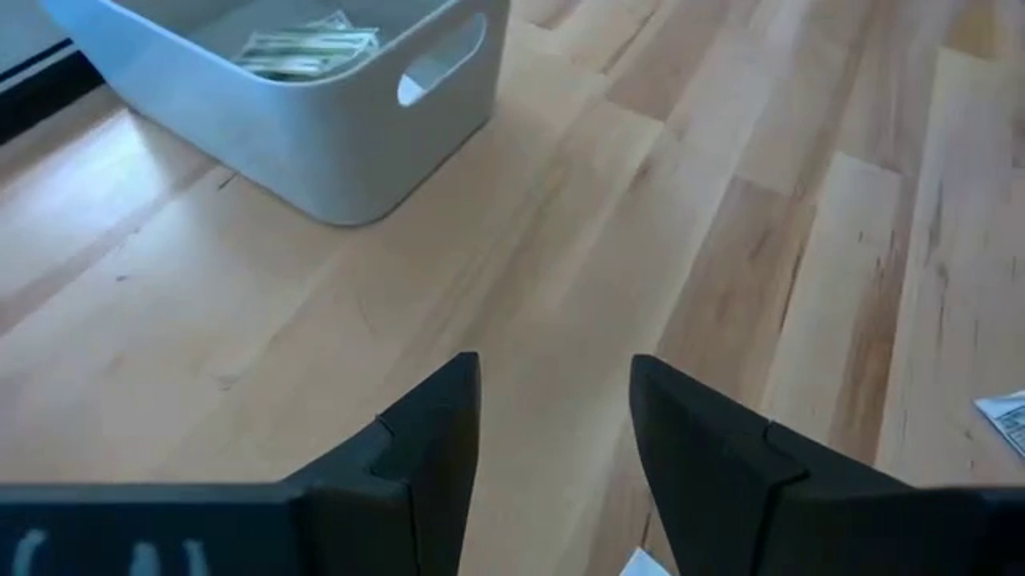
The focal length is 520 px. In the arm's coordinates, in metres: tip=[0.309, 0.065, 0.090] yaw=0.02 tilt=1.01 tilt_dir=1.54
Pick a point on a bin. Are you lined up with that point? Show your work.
Bin: at (332, 141)
Spot straight below the gripper: (524, 502)
Error right in the image ≈ -0.076 m
Error up in the image ≈ 0.106 m
Image right, in the arm's axes = (cos(yaw), sin(yaw)) = (cos(0.02), sin(0.02)) = (1.000, 0.020)
Image up, in the arm's axes = (-sin(yaw), cos(yaw)) = (-0.020, 1.000)
Move = error right × image right + error up × image up = -0.076 × (1.000, 0.020) + 0.106 × (-0.020, 1.000) = (-0.078, 0.104) m
Target = tip + move = (0.309, 0.065) + (-0.078, 0.104) = (0.231, 0.169) m
Length of the move = √((-0.078)² + 0.104²) = 0.130 m
Lined up (within 0.02 m)? 0.130 ≥ 0.02, so no
